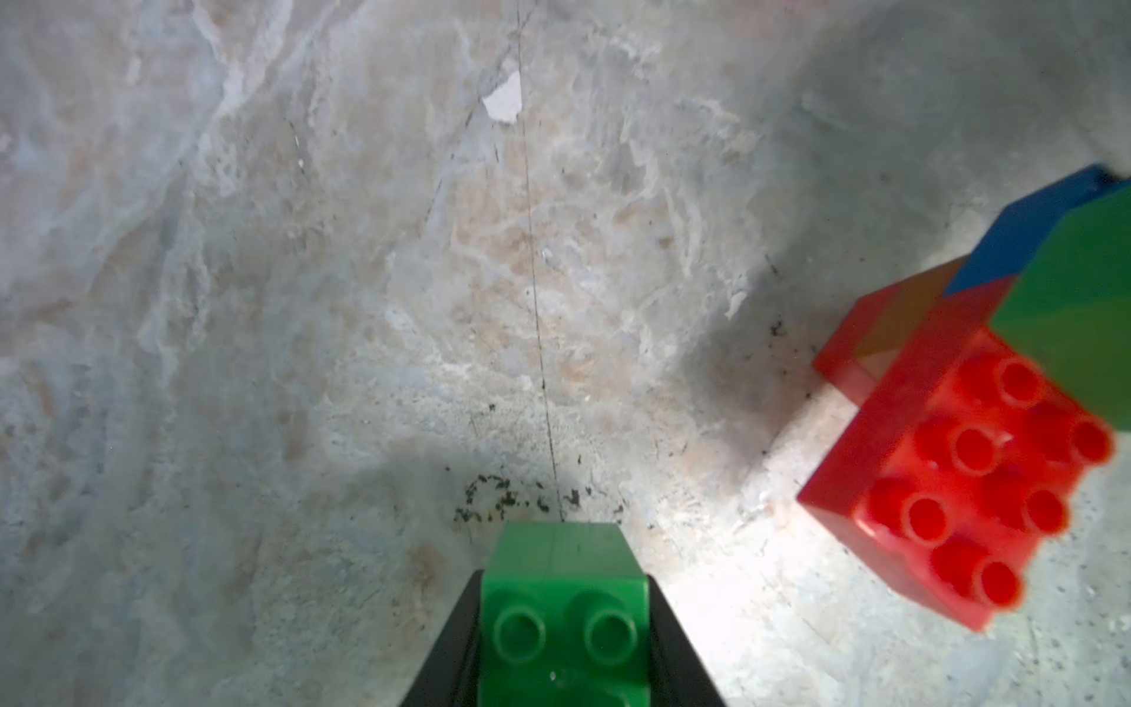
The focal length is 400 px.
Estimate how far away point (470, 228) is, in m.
0.15
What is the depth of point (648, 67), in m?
0.15
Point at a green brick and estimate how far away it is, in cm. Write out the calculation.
Location: (563, 610)
Edge pixels: (480, 614), (648, 614)
Size in the image = 648 - 480 = 168 px
Physical size: about 3.2 cm
Depth = focal length * physical size / size in the image = 400 * 3.2 / 168 = 7.6 cm
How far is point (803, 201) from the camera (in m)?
0.15
